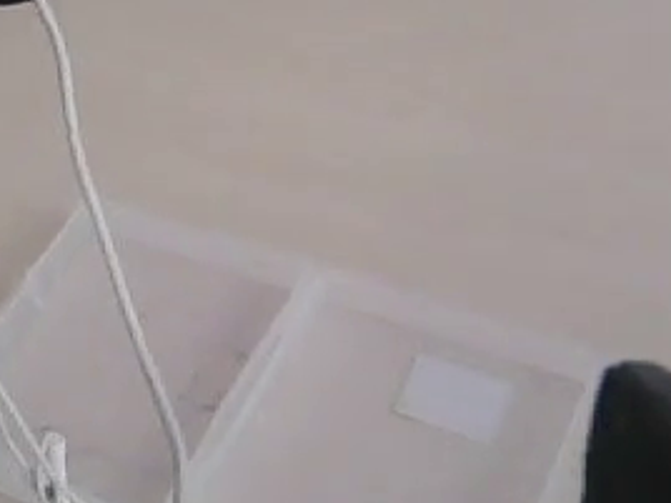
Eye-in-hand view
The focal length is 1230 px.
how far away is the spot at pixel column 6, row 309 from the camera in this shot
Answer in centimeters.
roughly 43.8 centimetres

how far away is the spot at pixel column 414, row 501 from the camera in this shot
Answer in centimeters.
roughly 37.7 centimetres

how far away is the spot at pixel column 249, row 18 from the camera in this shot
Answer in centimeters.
roughly 55.6 centimetres

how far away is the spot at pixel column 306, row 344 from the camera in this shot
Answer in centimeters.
roughly 41.9 centimetres

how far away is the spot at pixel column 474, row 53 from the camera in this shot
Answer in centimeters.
roughly 52.5 centimetres

